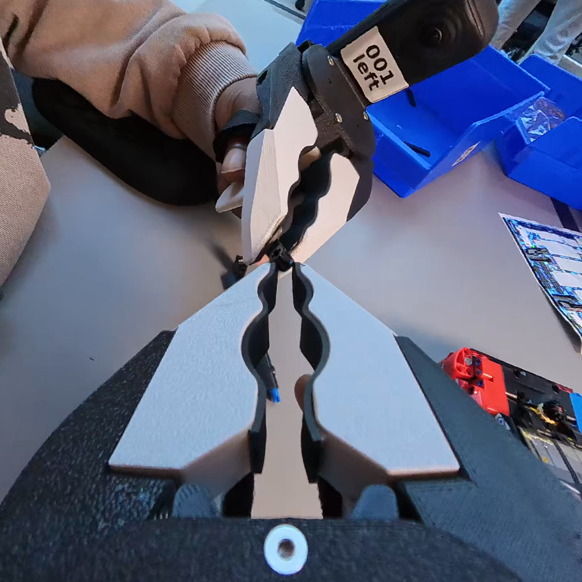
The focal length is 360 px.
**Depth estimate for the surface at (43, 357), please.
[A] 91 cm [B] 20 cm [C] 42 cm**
[B]

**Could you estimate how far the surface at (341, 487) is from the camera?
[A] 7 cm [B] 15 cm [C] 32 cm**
[A]

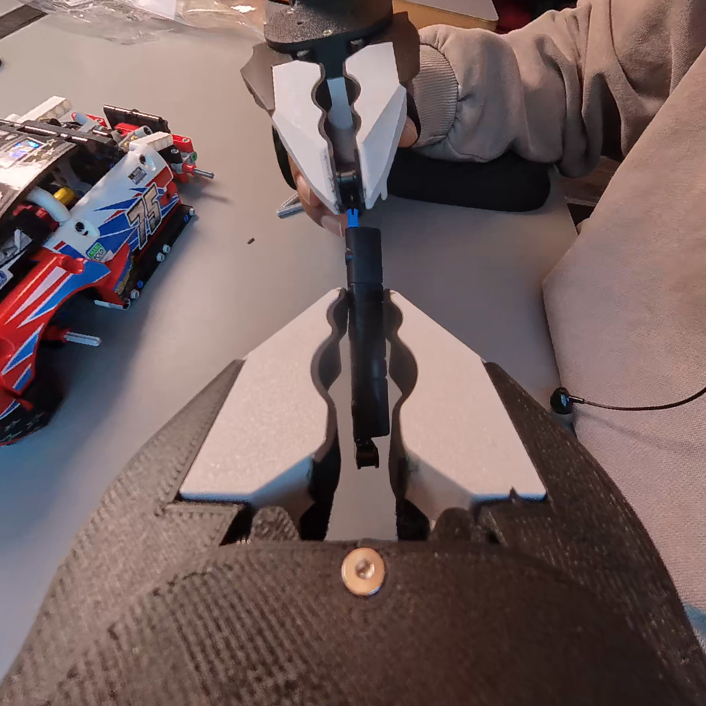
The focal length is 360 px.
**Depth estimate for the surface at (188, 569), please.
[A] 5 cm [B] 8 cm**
[A]

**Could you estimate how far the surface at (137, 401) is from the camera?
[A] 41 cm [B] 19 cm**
[B]

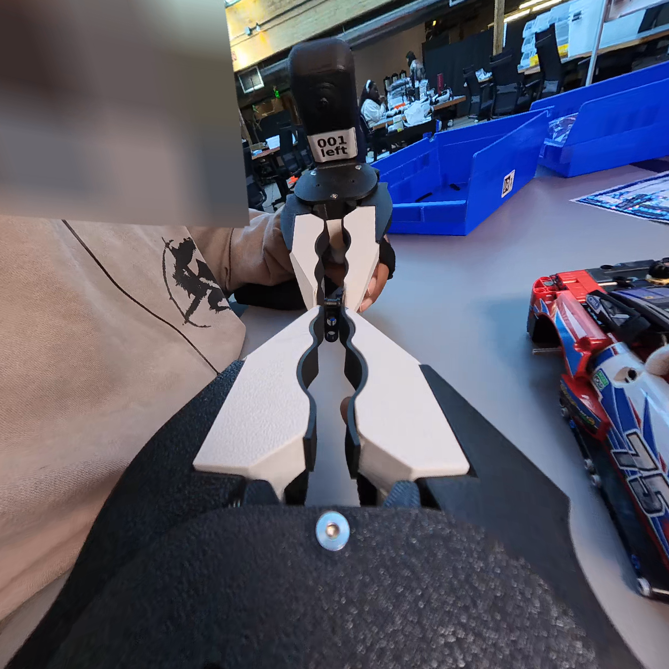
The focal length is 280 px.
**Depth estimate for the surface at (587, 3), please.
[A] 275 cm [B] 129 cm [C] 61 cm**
[A]

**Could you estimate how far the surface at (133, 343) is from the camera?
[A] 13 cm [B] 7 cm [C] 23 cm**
[C]

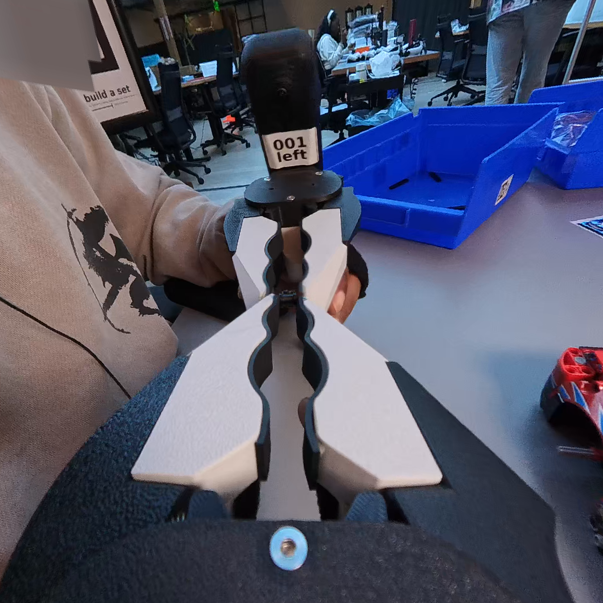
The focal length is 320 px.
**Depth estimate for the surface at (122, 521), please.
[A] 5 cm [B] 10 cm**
[A]

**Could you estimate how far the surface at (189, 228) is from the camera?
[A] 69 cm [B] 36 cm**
[B]

